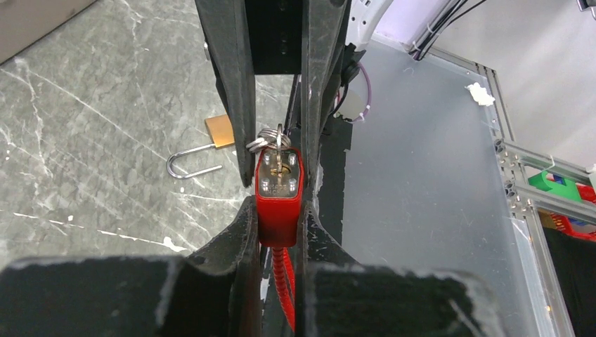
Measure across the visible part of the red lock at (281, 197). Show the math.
True span ≈ 1.7 cm
Edges: (256, 197), (301, 197)
Span in the image = 301 - 256 = 45 px
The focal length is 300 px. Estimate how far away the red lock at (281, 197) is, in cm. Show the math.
Distance = focal length · true span / span in the image = 300 · 1.7 / 45 = 11.3 cm
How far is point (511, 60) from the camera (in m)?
1.022
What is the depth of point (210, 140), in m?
0.508
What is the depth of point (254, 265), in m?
0.072
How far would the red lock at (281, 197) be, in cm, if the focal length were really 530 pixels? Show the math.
Distance = focal length · true span / span in the image = 530 · 1.7 / 45 = 20.0 cm
